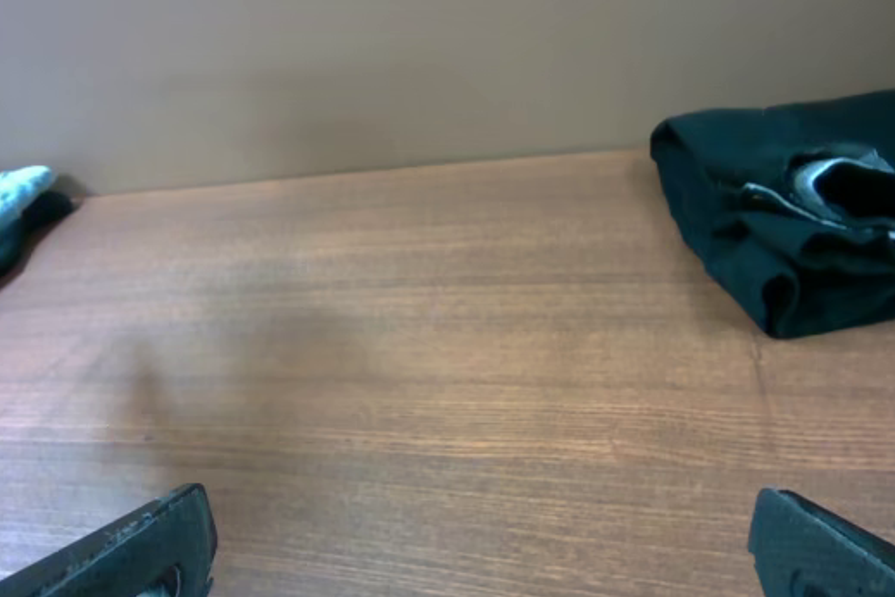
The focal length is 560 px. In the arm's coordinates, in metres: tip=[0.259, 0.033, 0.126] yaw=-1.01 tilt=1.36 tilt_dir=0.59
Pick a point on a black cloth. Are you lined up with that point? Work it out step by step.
Black cloth: pixel (863, 204)
Spot straight below the gripper: below the image
Gap right in the image ≈ 0.200 m
Gap up in the image ≈ 0.239 m
Image right, in the arm's axes = (cos(yaw), sin(yaw)) = (cos(-1.01), sin(-1.01)) = (0.532, -0.847)
Image up, in the arm's axes = (-sin(yaw), cos(yaw)) = (0.847, 0.532)
Move = gap right * image right + gap up * image up = 0.200 * (0.532, -0.847) + 0.239 * (0.847, 0.532) = (0.309, -0.042) m
Target = tip + move = (0.259, 0.033) + (0.309, -0.042) = (0.568, -0.009) m
Distance to move = sqrt(0.309^2 + (-0.042)^2) = 0.312 m
Lined up (within 0.02 m)? 0.312 >= 0.02, so no
